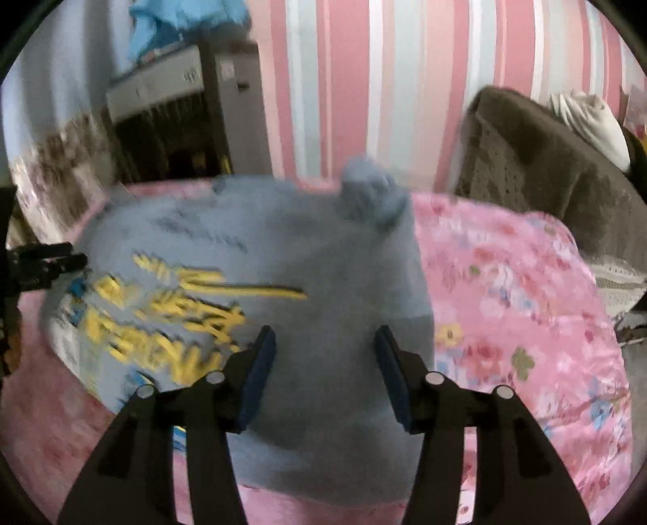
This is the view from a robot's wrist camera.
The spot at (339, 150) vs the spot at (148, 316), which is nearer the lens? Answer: the spot at (148, 316)
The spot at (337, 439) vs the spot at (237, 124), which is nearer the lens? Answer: the spot at (337, 439)
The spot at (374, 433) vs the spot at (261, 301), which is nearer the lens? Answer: the spot at (374, 433)
